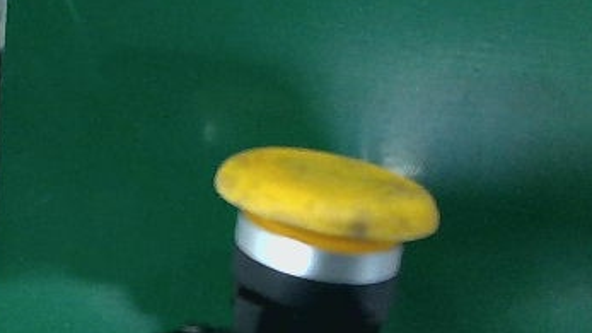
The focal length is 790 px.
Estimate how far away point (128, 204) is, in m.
0.18
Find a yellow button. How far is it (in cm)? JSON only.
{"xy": [325, 200], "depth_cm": 14.2}
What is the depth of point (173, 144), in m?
0.18
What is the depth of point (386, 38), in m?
0.18
